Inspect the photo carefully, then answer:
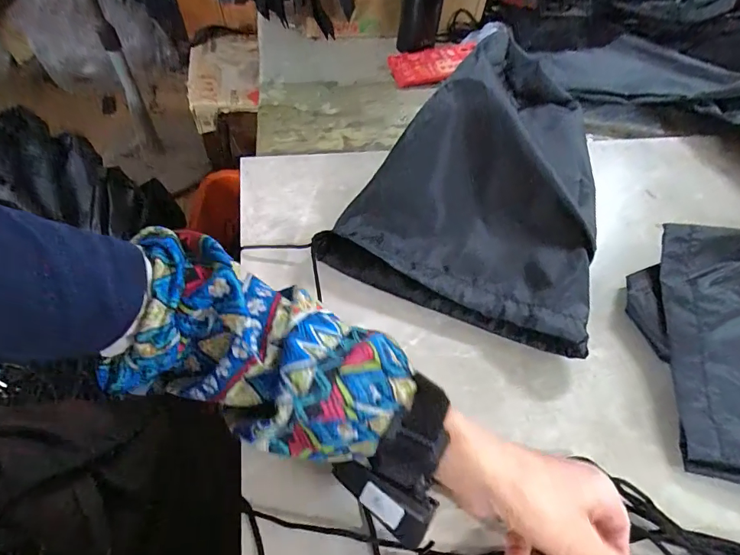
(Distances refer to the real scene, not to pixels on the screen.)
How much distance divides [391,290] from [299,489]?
198mm

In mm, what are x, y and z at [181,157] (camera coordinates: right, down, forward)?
(-592, -378, 1374)

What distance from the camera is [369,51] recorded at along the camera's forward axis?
0.707 meters

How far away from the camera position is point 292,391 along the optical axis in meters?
0.237

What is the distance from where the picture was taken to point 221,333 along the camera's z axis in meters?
0.265

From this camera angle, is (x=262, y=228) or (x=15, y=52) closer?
(x=262, y=228)

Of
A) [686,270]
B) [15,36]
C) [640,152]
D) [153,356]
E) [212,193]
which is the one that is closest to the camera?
[153,356]

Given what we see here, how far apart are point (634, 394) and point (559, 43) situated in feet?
2.013

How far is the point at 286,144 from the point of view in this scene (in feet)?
1.947

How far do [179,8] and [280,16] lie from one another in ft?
2.548

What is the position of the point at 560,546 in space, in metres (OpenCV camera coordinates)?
(0.108, 0.152, 0.248)

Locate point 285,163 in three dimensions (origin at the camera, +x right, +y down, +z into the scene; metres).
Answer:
(-0.101, -0.136, 0.522)

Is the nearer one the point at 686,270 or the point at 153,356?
the point at 153,356

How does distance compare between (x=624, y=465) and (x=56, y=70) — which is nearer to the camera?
(x=624, y=465)

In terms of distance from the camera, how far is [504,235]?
0.448 m

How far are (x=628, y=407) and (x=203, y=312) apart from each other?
1.179ft

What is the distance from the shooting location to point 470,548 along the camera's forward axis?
0.314m

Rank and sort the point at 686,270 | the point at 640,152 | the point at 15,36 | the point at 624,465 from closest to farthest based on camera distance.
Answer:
the point at 624,465
the point at 686,270
the point at 640,152
the point at 15,36

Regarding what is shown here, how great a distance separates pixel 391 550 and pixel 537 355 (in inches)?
8.32

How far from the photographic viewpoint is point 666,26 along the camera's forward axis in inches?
30.16

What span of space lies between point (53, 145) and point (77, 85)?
84.8 centimetres

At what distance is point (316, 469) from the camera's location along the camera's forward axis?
0.340 meters

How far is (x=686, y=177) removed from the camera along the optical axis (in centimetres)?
56.3
